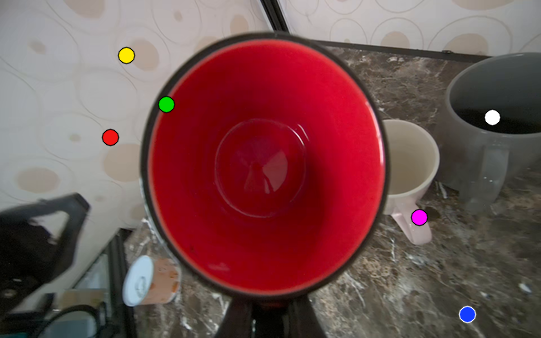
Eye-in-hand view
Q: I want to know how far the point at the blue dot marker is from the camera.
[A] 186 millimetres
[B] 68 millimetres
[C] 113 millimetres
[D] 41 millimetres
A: [A]
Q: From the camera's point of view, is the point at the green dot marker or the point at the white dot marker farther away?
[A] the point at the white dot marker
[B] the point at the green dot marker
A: [A]
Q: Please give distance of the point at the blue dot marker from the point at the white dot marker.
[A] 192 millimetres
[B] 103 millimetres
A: [A]
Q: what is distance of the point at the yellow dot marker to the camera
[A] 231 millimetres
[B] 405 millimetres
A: [B]
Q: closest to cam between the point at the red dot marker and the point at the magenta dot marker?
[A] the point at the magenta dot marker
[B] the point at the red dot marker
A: [A]
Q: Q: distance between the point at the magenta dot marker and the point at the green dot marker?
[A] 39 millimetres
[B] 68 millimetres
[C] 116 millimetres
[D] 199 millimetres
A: [D]
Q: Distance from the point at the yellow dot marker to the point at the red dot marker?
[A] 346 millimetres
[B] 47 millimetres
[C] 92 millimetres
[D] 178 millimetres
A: [D]
